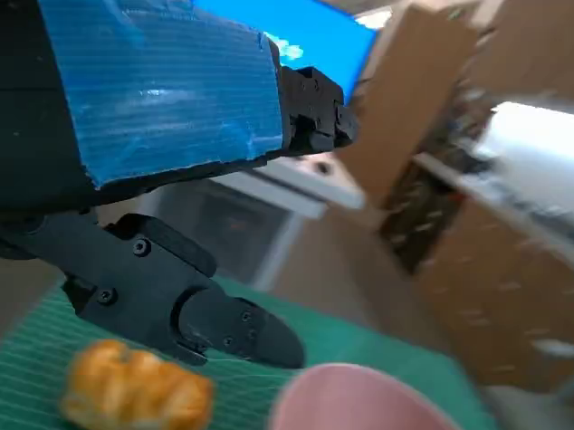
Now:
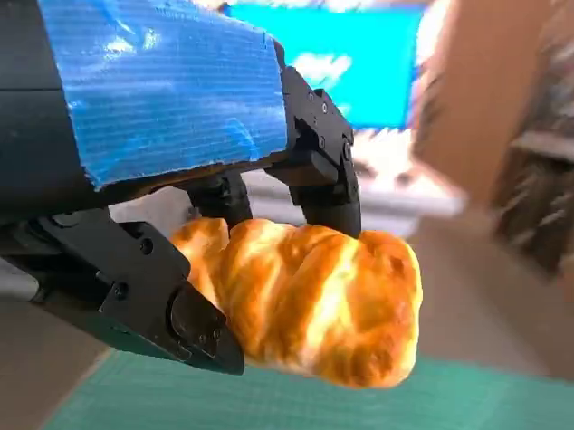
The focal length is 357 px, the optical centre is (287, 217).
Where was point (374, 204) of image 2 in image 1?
[295, 184]
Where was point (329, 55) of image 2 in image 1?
[288, 39]
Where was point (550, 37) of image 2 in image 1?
[462, 78]
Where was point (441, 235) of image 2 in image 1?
[336, 222]
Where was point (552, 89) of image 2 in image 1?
[453, 121]
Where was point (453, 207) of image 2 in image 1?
[353, 202]
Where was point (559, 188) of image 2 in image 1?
[434, 205]
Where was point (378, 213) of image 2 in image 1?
[296, 193]
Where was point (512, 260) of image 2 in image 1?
[386, 255]
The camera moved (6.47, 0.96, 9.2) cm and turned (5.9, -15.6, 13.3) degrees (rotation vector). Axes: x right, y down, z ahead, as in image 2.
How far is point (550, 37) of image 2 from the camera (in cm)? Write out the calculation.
In image 1: (462, 78)
Lens distortion: small
Without the rotation = (462, 78) rotated by (-5.9, 15.6, -13.3) degrees = (551, 45)
Shift in y = 45 - 37 = 8 px, too small to triangulate
Depth ≈ 255.3 cm
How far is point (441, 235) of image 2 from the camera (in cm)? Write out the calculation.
In image 1: (336, 222)
Lens distortion: small
Without the rotation = (336, 222) rotated by (-5.9, 15.6, -13.3) degrees = (446, 236)
Shift in x = 446 - 441 = 5 px, too small to triangulate
Depth ≈ 267.5 cm
